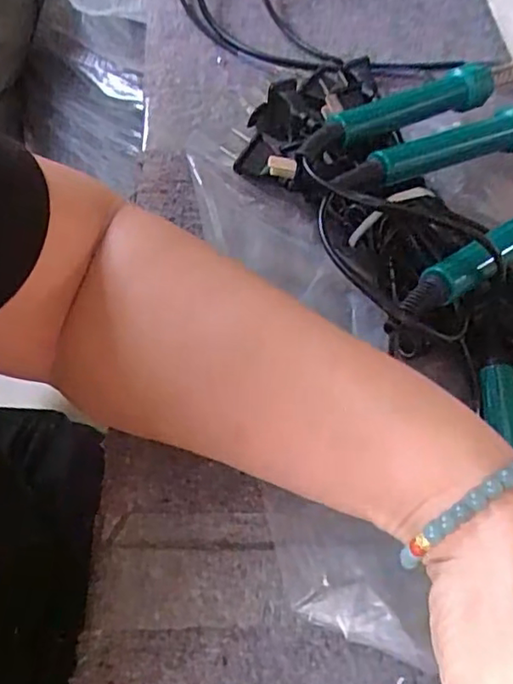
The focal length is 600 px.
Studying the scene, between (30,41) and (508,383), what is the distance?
2.243 feet

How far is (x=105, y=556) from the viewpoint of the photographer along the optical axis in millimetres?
260

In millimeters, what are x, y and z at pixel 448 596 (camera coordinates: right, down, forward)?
(54, 72, 176)

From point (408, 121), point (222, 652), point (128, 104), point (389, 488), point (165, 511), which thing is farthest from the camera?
point (128, 104)

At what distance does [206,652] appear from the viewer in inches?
9.57

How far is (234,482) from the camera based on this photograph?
10.89 inches

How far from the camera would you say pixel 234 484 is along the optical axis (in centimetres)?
27.6

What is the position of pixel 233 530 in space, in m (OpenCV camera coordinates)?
(-0.010, 0.082, 0.266)

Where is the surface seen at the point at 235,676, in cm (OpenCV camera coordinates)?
(-0.8, 12.9, 24.1)

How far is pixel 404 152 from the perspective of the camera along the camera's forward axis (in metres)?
0.279

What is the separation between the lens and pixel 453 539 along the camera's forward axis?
178 mm

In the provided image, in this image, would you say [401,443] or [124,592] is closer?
[401,443]

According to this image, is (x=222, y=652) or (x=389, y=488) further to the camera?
(x=222, y=652)

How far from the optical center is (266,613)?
0.250m

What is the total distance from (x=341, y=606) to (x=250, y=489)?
60 millimetres

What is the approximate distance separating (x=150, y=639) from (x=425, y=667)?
10.8cm

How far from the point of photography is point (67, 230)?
0.779ft

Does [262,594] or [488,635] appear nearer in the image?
[488,635]

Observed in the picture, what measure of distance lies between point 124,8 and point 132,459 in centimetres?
39.6

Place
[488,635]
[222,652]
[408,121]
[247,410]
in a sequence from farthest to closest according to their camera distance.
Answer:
[408,121]
[222,652]
[247,410]
[488,635]

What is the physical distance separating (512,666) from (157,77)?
1.207 ft

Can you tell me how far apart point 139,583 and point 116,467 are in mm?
50

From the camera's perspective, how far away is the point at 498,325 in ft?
0.911
